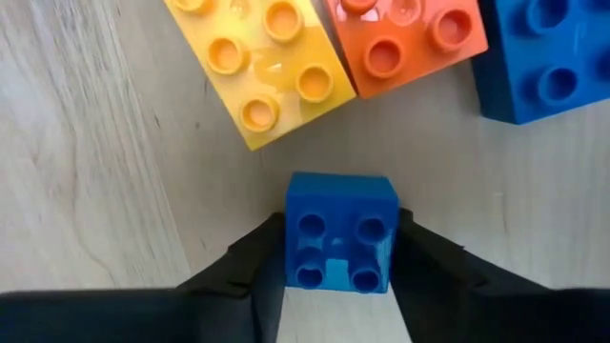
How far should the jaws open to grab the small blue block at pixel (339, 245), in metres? 0.030 m
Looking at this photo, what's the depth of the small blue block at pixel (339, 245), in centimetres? 8.7 cm
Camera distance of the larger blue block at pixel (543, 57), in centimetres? 6.6 cm
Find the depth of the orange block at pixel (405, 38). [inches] 2.6 in
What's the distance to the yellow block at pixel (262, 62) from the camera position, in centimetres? 6.8 cm
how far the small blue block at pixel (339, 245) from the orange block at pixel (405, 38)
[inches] 2.2 in
